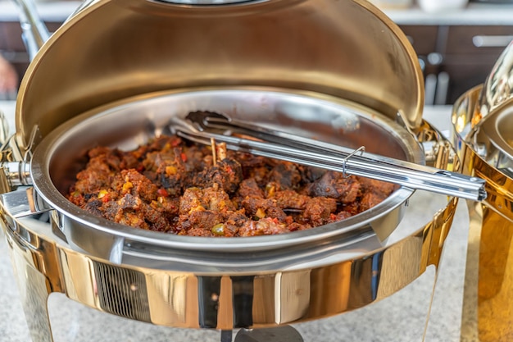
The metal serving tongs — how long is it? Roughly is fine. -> ~280 millimeters
